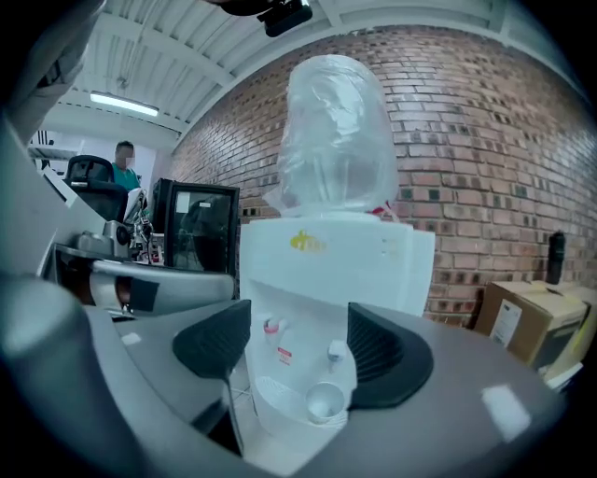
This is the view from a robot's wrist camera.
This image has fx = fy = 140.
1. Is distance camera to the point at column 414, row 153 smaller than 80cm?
yes
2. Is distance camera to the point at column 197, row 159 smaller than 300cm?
yes
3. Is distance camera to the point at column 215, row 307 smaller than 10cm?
yes
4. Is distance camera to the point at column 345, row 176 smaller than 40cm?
yes
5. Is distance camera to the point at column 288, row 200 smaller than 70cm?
yes
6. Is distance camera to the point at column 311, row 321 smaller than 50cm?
yes
